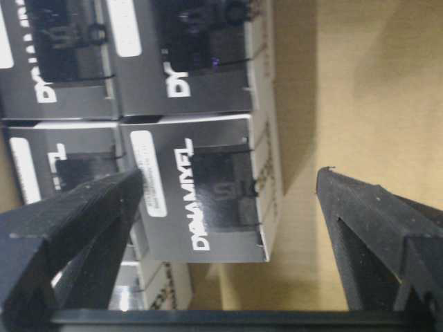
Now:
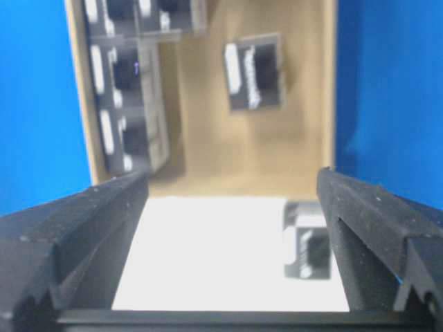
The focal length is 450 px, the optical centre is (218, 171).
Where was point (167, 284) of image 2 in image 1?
out of view
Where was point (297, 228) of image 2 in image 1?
out of view
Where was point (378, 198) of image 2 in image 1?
on the gripper
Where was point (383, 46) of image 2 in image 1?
out of view
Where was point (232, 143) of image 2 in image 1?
[315, 279]
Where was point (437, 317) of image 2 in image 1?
on the gripper
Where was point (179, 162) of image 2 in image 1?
[209, 301]
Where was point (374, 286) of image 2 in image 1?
on the gripper
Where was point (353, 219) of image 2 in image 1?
on the gripper
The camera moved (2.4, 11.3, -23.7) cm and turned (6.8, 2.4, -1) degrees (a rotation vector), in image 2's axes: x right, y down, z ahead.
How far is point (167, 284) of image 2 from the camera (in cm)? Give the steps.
Match in image 1: out of view, so can't triangulate
Depth ~ 52.7 cm
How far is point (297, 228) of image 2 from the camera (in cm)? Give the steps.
Match in image 1: out of view, so can't triangulate
Depth ~ 42.2 cm
